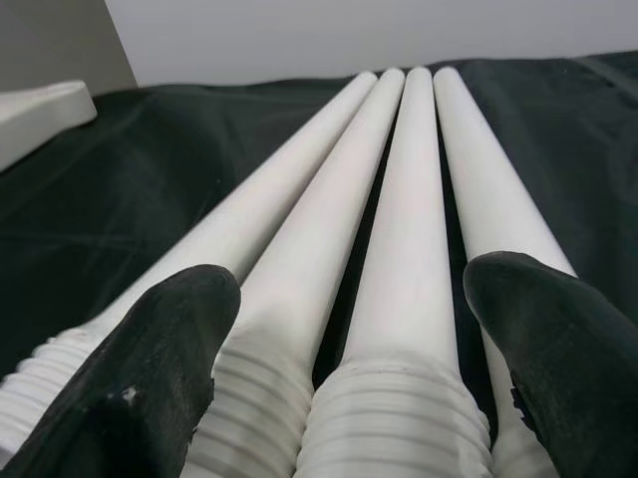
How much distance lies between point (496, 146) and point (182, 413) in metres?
0.229

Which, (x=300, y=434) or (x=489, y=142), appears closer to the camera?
(x=300, y=434)

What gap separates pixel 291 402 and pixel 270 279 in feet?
0.162

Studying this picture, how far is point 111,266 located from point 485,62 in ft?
1.470

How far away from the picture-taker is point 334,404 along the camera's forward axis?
0.339ft

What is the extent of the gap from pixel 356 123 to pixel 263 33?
287 mm

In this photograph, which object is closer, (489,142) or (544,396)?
(544,396)

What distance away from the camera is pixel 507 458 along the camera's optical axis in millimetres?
87

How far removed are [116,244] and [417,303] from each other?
0.668 ft

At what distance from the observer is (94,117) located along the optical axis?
0.486 meters

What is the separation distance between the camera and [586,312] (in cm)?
6.6

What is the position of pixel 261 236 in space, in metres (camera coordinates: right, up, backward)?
(-0.026, -0.002, -0.185)

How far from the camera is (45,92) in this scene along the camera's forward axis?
45.2 cm

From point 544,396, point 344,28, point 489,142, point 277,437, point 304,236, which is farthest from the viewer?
point 344,28

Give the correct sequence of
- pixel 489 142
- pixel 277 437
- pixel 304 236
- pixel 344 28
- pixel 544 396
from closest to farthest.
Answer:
pixel 544 396 → pixel 277 437 → pixel 304 236 → pixel 489 142 → pixel 344 28

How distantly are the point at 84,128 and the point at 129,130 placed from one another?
0.216ft

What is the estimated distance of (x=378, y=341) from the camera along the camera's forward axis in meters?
0.119

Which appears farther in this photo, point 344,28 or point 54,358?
point 344,28

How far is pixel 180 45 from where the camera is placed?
514mm

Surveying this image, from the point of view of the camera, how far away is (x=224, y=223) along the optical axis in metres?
0.184

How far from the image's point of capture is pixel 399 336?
0.119 m

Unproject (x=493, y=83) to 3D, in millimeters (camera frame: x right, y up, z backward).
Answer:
(188, 160, -433)

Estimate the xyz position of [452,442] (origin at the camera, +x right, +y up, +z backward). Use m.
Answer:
(0.030, -0.047, -0.090)
